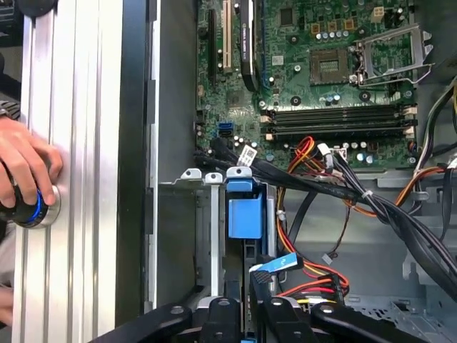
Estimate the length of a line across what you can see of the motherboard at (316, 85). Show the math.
True size ≈ 24.2 cm
Edge pixels: (197, 85), (413, 85)
Size in the image = 413 - 197 = 216 px
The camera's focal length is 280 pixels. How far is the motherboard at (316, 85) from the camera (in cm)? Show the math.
Depth = focal length * true size / size in the image = 280 * 24.2 / 216 = 31.4 cm
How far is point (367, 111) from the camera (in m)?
0.304
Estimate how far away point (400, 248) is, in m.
0.309
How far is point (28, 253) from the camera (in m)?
0.412
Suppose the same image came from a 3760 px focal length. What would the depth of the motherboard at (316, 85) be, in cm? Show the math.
Depth = focal length * true size / size in the image = 3760 * 24.2 / 216 = 421.3 cm
